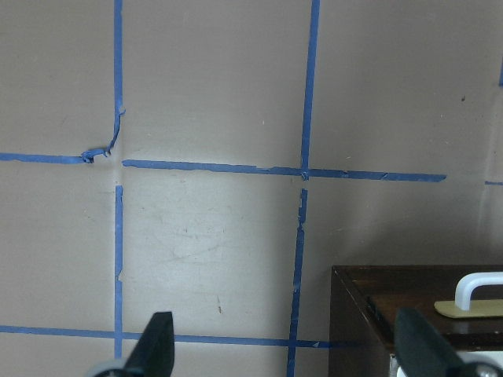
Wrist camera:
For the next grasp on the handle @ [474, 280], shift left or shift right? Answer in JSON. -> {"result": "right"}
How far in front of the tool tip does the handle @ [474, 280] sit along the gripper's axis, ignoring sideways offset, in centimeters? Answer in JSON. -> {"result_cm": 17.0}
